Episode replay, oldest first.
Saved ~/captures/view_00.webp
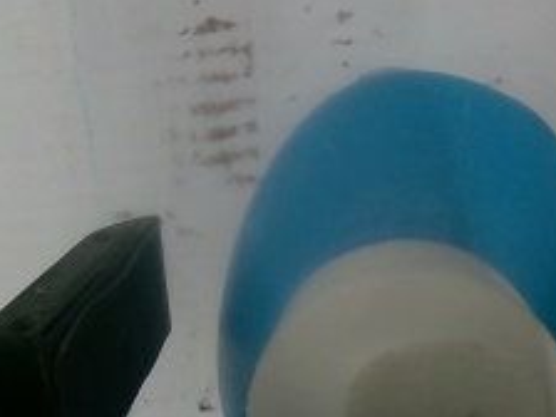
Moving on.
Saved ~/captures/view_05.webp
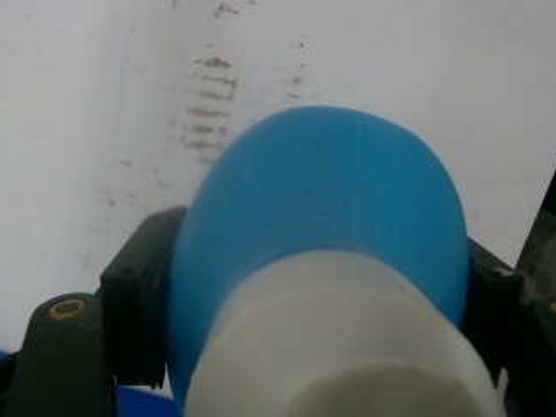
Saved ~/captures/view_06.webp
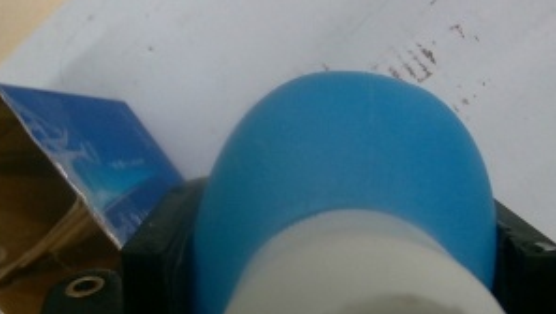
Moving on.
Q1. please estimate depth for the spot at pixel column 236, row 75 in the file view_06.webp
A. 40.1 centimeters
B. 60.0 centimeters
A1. A

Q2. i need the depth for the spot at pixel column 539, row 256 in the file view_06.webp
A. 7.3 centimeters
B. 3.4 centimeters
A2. A

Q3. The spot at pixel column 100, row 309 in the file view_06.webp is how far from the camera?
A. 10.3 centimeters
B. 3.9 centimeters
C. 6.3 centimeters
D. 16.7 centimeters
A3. C

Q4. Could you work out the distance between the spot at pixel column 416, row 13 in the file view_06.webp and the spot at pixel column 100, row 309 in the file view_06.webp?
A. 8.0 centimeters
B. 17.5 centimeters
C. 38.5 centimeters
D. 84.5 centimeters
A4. C

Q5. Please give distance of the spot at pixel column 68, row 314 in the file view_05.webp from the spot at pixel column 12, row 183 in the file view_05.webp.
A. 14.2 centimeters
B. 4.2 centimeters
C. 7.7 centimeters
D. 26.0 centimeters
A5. D

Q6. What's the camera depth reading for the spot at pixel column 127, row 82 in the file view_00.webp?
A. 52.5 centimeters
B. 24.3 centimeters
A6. B

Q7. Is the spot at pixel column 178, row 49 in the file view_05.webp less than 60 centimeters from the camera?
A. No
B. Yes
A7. B

